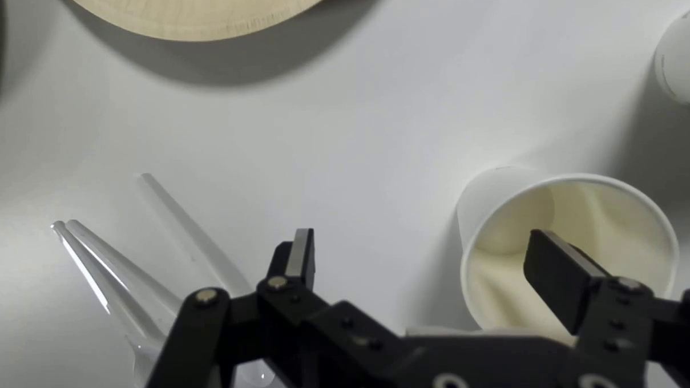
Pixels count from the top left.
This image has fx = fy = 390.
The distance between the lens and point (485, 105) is 8.8 inches.
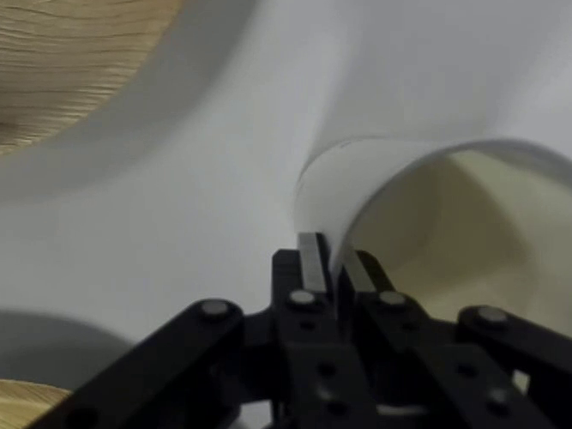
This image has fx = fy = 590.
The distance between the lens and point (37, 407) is 9.0 inches.
